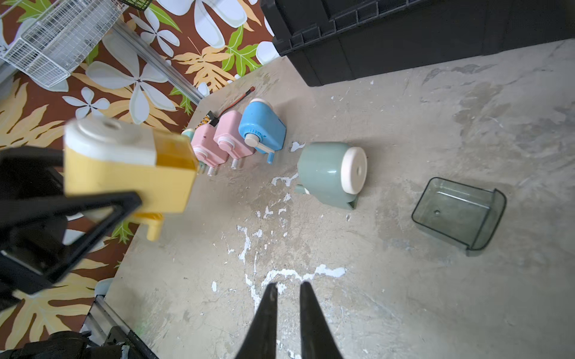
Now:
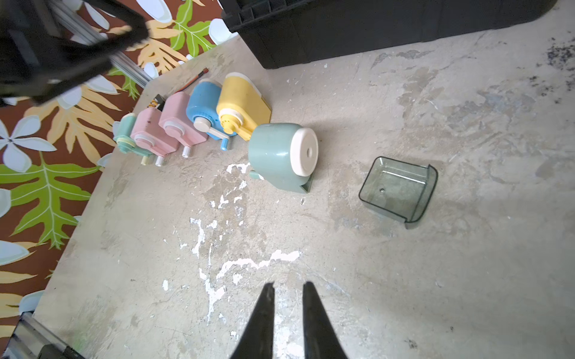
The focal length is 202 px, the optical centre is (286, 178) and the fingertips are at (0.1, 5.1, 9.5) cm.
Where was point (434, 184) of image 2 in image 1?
[502, 210]
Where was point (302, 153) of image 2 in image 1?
[352, 172]
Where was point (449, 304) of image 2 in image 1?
[523, 346]
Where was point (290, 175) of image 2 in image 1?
[338, 192]
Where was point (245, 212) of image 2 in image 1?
[289, 224]
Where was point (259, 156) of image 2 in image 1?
[309, 173]
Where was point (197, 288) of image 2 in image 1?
[243, 293]
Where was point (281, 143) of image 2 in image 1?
[331, 162]
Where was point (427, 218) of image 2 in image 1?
[493, 246]
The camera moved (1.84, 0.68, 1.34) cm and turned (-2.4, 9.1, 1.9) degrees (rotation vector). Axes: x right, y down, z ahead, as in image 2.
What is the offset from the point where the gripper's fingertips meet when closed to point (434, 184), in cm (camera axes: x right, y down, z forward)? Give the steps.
In image 1: (502, 210)
Lens distortion: small
Corrected for the turn = (502, 210) rotated by (2.4, -9.1, -1.9) degrees = (443, 192)
Parallax in x = 443 − 434 = 9 px, too small to triangulate
Depth ≈ 19.6 cm
Right of the camera = (x − centre x) × depth ÷ focal length = (434 − 286) × 19.6 ÷ 202 = 14.4 cm
Down from the camera = (y − centre y) × depth ÷ focal length = (184 − 178) × 19.6 ÷ 202 = 0.6 cm
From the fingertips = (right, down, depth) − fingertips = (14.4, 0.6, 19.6) − (0.1, 5.1, 9.5) = (14.3, -4.5, 10.1) cm
Between the fingers? no
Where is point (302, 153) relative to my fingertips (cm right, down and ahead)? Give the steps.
In image 1: (352, 172)
Lens distortion: small
Corrected for the turn = (352, 172) rotated by (2.4, -9.1, -1.9) degrees = (318, 162)
Parallax in x = 318 − 302 = 16 px
Pixels from centre = 318 − 286 = 32 px
Depth = (focal length × move right − pixels from centre × move ahead) ÷ parallax = (202 × 1.84 − 32 × 1.34) ÷ 16 = (371.68 − 42.88) ÷ 16 = 328.8 ÷ 16 = 20.6 cm
Right of the camera ≈ 1.7 cm
Down from the camera ≈ -2.4 cm
From the fingertips = (right, down, depth) − fingertips = (1.7, -2.4, 20.6) − (0.1, 5.1, 9.5) = (1.6, -7.5, 11.1) cm
Between the fingers? no
